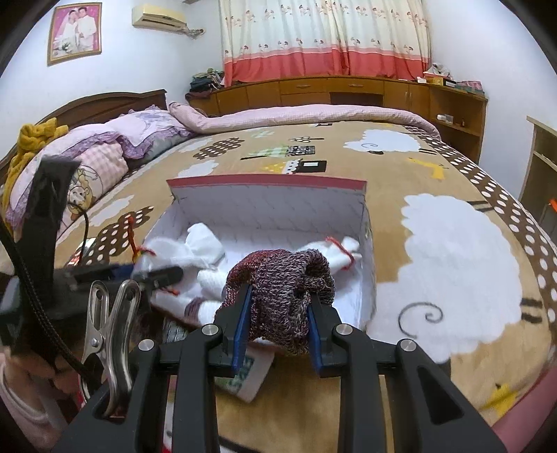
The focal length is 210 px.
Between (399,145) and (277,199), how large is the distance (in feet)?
1.93

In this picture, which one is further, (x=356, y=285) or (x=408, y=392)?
(x=356, y=285)

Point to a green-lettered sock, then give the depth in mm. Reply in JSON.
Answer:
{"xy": [247, 376], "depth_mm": 142}

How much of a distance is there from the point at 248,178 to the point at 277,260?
0.526 ft

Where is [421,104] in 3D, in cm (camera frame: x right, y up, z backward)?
(144.3, 130.9, -151.0)

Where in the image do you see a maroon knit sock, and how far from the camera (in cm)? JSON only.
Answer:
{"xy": [279, 279], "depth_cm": 10.5}

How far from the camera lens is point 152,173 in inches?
30.58

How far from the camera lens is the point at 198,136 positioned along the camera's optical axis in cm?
122.1

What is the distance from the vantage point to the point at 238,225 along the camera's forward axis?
31.8 centimetres

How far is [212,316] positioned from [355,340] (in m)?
0.16

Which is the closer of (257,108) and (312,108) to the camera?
(312,108)

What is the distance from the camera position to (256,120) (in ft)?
3.52

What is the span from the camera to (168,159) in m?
0.89

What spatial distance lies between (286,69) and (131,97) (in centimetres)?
177.0

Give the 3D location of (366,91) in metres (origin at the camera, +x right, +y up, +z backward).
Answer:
(0.934, 1.530, -1.788)

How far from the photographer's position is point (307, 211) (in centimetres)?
26.3

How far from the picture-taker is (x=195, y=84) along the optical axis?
6.676ft

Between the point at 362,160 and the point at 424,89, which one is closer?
the point at 362,160

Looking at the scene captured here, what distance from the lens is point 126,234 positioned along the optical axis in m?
0.39
